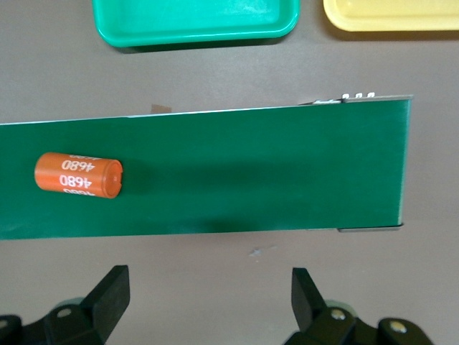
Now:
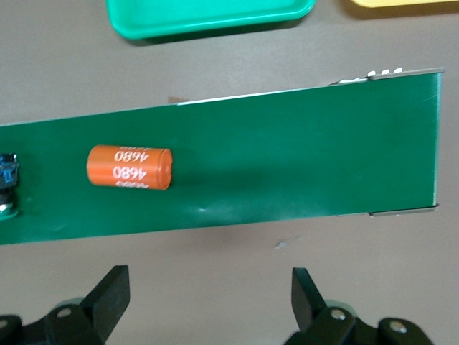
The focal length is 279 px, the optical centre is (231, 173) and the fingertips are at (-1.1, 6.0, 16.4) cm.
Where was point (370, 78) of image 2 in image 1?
[343, 101]
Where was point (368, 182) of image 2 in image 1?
[337, 200]
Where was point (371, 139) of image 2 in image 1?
[341, 159]
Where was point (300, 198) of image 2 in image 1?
[266, 213]
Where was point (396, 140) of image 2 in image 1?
[365, 162]
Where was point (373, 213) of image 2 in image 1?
[341, 229]
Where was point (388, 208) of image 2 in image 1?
[355, 225]
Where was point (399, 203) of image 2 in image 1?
[365, 221]
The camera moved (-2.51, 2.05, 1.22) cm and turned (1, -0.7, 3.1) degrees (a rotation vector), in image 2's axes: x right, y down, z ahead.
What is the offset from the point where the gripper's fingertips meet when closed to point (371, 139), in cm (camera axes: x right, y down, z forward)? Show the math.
Match in image 1: (341, 159)
Lens distortion: small
With the camera's turn undone = (341, 159) rotated by (-1, 0.7, -3.1) degrees = (344, 158)
Shift in x = 344 − 371 = -27 px
Pixels from centre = 344 − 231 = 113 px
Depth = (focal length × move right − pixels from centre × move ahead) / shift = (279 × (-2.51) − 113 × 1.22) / (-27) = (-700.29 − 137.86) / (-27) = -838.15 / (-27) = 31.0 cm
Right of the camera ≈ 15.8 cm
Down from the camera ≈ -3.9 cm
Offset = (right, down, depth) − fingertips = (15.8, -3.9, 31.0) − (-1.1, 6.0, 16.4) = (16.9, -9.9, 14.6) cm
Would the fingertips close on that exact spot? no
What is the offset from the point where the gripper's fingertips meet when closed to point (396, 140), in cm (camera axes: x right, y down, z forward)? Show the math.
Match in image 1: (365, 162)
Lens distortion: small
With the camera's turn undone = (365, 162) rotated by (-1, 0.7, -3.1) degrees = (368, 159)
Shift in x = 368 − 396 = -28 px
Pixels from centre = 368 − 231 = 137 px
Depth = (focal length × move right − pixels from centre × move ahead) / shift = (279 × (-2.51) − 137 × 1.22) / (-28) = (-700.29 − 167.14) / (-28) = -867.43 / (-28) = 31.0 cm
Right of the camera ≈ 18.6 cm
Down from the camera ≈ -3.7 cm
Offset = (right, down, depth) − fingertips = (18.6, -3.7, 31.0) − (-1.1, 6.0, 16.4) = (19.7, -9.7, 14.6) cm
Would the fingertips close on that exact spot? no
